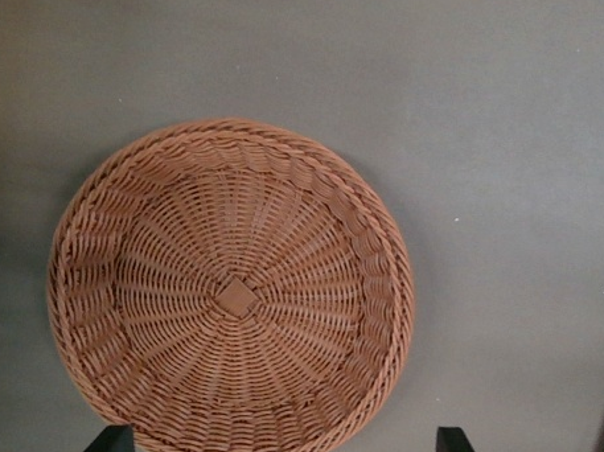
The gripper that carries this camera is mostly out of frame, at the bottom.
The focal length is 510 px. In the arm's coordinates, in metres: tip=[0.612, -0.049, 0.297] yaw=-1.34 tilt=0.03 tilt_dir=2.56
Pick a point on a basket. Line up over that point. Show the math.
Basket: at (231, 301)
Where the gripper would land: (319, 269)
Gap right in the picture ~ -0.076 m
Gap up in the picture ~ -0.028 m
Picture right, in the arm's axes = (cos(yaw), sin(yaw)) = (cos(-1.34), sin(-1.34)) = (0.229, -0.973)
Picture up, in the arm's axes = (-sin(yaw), cos(yaw)) = (0.973, 0.229)
Move = gap right * picture right + gap up * picture up = -0.076 * (0.229, -0.973) + (-0.028) * (0.973, 0.229) = (-0.045, 0.068) m
Target = tip + move = (0.612, -0.049) + (-0.045, 0.068) = (0.567, 0.019) m
Distance to move = sqrt((-0.045)**2 + 0.068**2) = 0.082 m
Lined up to begin with (within 0.02 m)? 0.082 >= 0.02, so no
